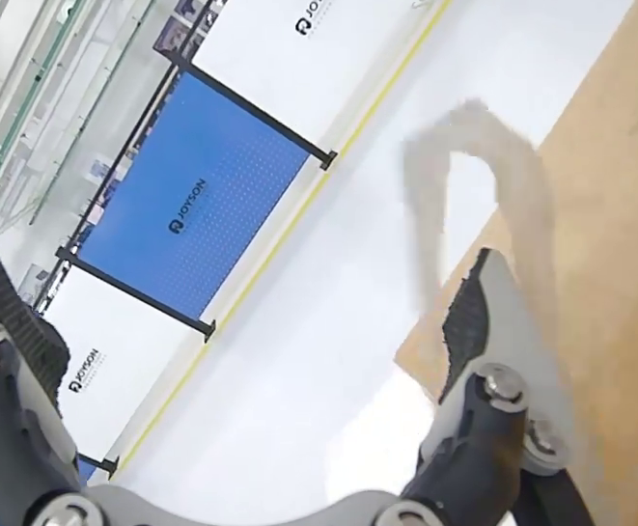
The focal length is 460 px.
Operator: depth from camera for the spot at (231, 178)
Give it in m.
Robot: 2.849
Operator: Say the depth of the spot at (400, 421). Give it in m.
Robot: 1.445
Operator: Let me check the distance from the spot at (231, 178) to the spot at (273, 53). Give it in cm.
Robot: 78.6
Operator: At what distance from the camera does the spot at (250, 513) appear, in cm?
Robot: 177.1
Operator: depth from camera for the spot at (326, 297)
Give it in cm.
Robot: 217.1
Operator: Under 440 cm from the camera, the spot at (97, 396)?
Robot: Yes
